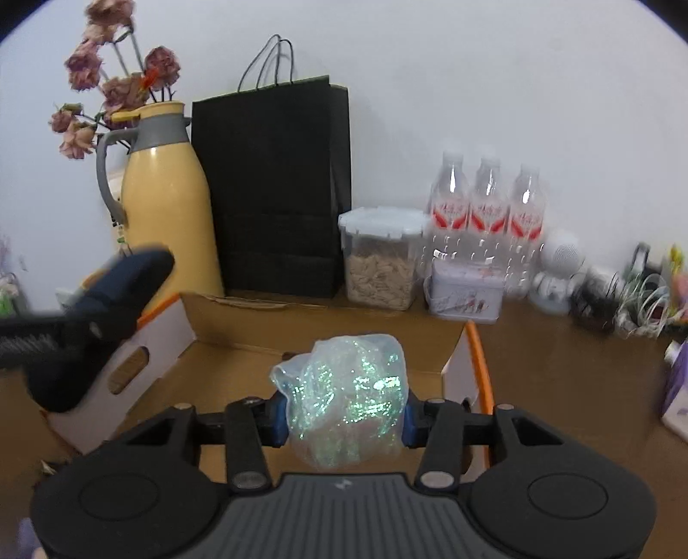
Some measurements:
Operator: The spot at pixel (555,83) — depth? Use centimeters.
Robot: About 33.5 centimeters.
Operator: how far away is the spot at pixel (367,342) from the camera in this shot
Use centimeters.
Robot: Around 13.1 centimeters.
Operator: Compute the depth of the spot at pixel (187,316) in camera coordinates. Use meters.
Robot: The camera is 0.357 meters from the spot at pixel (187,316).
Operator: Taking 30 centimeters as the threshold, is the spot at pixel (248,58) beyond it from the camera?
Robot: Yep
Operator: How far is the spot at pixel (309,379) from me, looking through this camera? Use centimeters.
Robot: The camera is 11.8 centimeters from the spot at pixel (309,379).
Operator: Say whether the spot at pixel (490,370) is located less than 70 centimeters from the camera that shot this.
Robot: Yep
